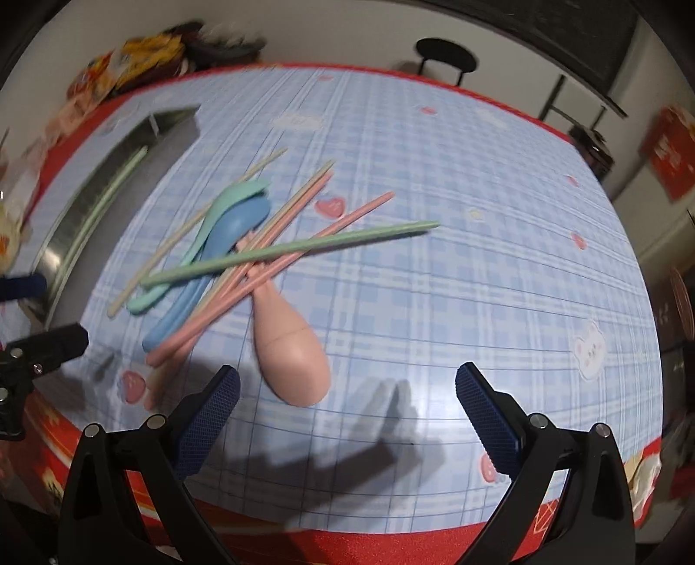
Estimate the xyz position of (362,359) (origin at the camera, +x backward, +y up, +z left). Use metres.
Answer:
(-0.159, -0.043, -0.010)

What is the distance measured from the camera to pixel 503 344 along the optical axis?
0.169 meters

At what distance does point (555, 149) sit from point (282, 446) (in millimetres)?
599

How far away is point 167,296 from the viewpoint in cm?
16.5

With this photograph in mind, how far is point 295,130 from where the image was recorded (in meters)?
0.260

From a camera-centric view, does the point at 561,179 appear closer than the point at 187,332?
No

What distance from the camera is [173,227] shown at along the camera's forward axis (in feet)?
0.634

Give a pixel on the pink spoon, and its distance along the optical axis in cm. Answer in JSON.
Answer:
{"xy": [290, 352], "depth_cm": 14.1}

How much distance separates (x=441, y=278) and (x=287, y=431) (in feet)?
0.484

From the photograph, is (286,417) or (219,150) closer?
(286,417)

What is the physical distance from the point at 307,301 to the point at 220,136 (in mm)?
240

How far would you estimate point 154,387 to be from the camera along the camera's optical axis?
0.137 meters

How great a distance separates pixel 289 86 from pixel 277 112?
0.334ft

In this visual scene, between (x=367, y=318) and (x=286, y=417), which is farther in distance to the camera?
(x=367, y=318)

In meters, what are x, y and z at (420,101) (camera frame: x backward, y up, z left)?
(-0.327, 0.290, -0.115)

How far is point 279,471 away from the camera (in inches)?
4.94

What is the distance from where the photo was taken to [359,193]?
0.722ft

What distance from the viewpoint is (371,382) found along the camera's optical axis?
154 millimetres
